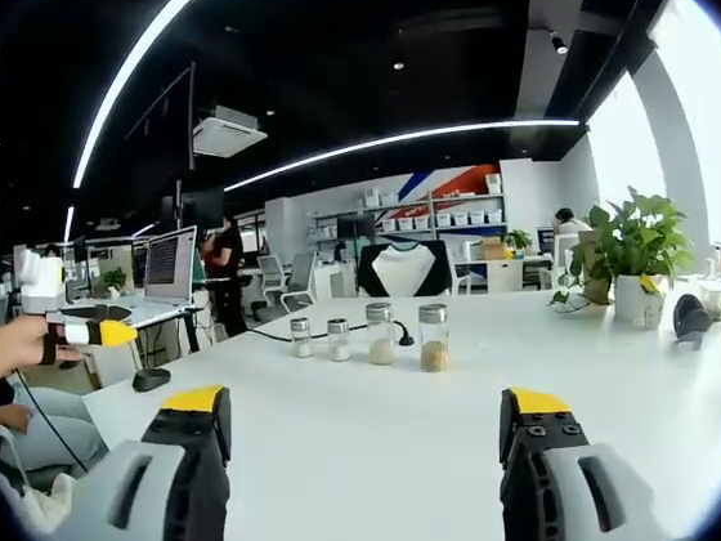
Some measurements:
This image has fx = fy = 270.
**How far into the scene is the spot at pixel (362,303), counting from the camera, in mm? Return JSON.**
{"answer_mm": 1180}

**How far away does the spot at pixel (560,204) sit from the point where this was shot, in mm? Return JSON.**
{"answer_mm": 3948}

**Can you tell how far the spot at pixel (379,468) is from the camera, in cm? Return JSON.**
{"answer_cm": 24.0}

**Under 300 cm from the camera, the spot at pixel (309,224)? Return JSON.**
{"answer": false}

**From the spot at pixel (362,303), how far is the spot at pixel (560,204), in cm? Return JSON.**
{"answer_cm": 484.3}

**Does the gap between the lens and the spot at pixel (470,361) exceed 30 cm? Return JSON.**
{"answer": true}

